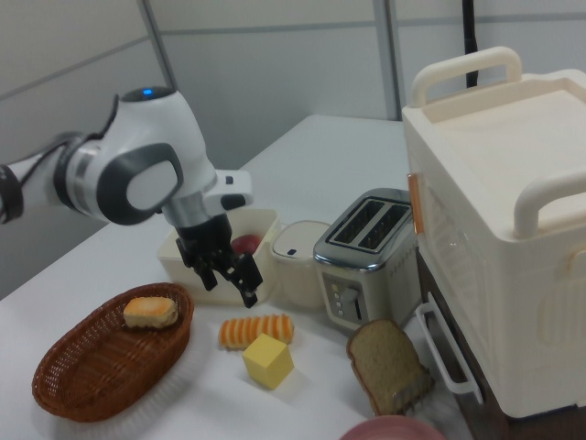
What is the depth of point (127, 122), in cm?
65.5
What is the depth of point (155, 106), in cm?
65.7
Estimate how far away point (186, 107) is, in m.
0.69
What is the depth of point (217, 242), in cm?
78.0
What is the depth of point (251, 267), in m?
0.79
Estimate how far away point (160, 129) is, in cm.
66.5
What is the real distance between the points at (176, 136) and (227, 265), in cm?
21.5
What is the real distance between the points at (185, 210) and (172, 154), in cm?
9.0
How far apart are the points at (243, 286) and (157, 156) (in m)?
0.25
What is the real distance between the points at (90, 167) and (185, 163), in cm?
11.6
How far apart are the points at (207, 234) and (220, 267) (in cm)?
6.6
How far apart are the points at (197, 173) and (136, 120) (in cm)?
10.6
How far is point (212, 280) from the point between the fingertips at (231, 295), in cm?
4.5
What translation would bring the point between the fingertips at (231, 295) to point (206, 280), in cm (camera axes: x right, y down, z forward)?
-4.1, -2.3, 1.2
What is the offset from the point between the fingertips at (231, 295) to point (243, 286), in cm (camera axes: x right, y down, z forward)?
2.5, -2.2, -6.5
